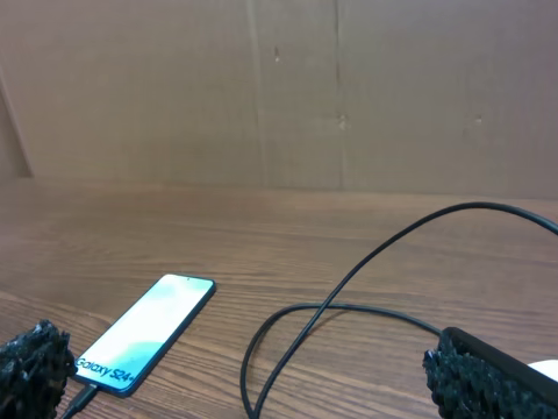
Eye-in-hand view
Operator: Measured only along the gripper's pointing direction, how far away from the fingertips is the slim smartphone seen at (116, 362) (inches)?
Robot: 7.1 inches along the approach axis.
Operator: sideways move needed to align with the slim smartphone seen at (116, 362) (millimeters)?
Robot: Around 127 millimeters left.
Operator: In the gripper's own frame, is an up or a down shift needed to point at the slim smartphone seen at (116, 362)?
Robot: It's down in the gripper's frame.
